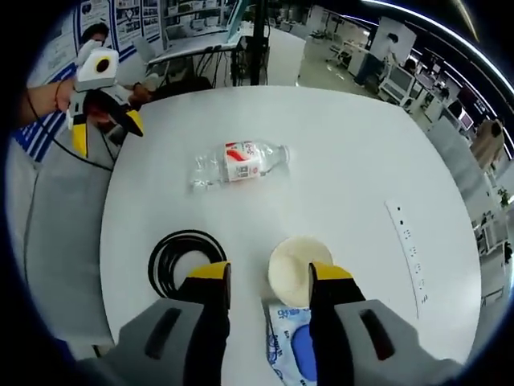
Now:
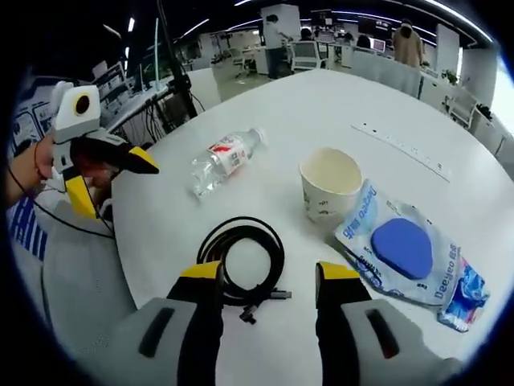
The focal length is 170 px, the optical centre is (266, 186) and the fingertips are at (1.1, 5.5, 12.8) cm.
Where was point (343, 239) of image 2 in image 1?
[274, 316]
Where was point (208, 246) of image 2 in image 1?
[167, 241]
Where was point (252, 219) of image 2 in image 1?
[216, 243]
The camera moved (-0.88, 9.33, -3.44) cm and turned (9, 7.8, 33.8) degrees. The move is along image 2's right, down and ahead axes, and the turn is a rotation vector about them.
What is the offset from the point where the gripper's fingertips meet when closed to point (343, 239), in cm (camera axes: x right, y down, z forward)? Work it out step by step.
In image 1: (274, 316)
Lens distortion: too large to triangulate
Depth by eye ≈ 18.2 cm
Right of the camera ≈ 9.3 cm
Down from the camera ≈ 6.3 cm
From the fingertips = (right, down, depth) - fingertips = (9.3, 6.3, 18.2) - (1.1, 5.5, 12.8) = (8.2, 0.8, 5.4) cm
Between the fingers? no
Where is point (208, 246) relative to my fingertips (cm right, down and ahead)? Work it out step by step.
In image 1: (167, 241)
Lens distortion: too large to triangulate
Depth by eye ≈ 20.8 cm
Right of the camera ≈ -7.7 cm
Down from the camera ≈ 8.0 cm
From the fingertips = (right, down, depth) - fingertips = (-7.7, 8.0, 20.8) - (1.1, 5.5, 12.8) = (-8.8, 2.5, 8.0) cm
Between the fingers? no
